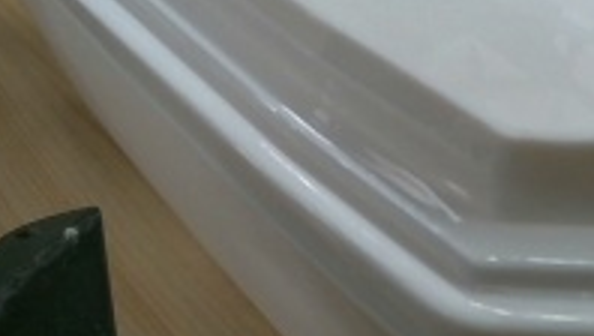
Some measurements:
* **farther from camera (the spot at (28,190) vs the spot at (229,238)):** The spot at (28,190).
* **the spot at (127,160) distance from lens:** 248 mm.
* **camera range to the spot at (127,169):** 245 mm.
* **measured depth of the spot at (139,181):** 241 mm.
